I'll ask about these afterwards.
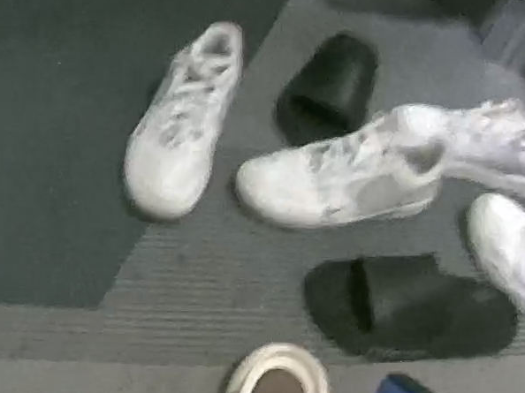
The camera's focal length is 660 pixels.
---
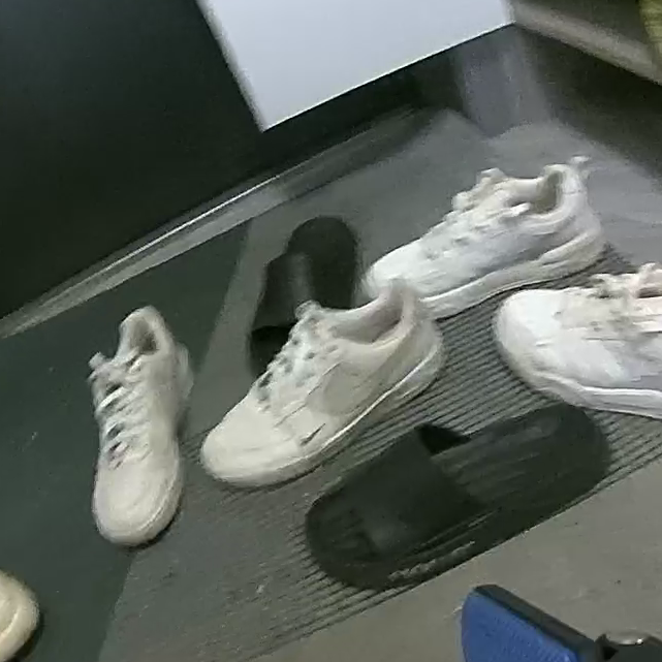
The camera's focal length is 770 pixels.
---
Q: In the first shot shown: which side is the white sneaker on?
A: Left.
